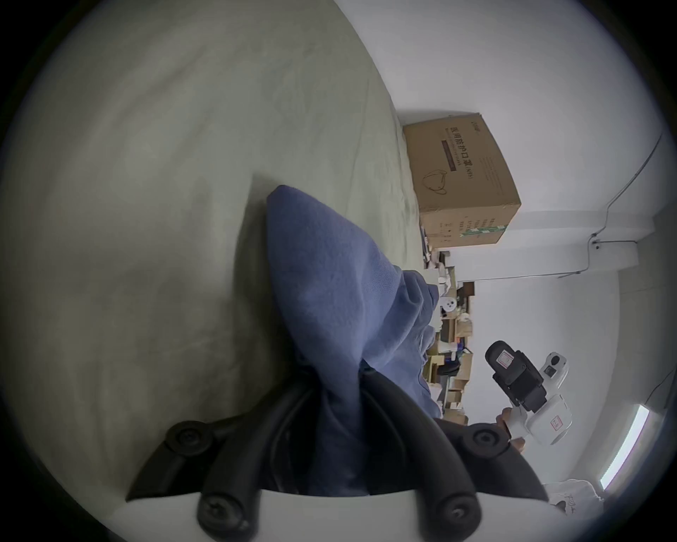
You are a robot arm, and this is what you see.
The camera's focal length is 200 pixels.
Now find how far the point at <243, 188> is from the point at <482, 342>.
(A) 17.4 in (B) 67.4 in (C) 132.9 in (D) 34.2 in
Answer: C
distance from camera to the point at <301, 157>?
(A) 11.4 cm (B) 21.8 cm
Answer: A
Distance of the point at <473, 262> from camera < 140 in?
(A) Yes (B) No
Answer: A
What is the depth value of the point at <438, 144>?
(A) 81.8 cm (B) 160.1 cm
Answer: A
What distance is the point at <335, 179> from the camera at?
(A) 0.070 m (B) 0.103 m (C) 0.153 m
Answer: C
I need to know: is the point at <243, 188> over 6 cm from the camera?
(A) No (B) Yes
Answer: B
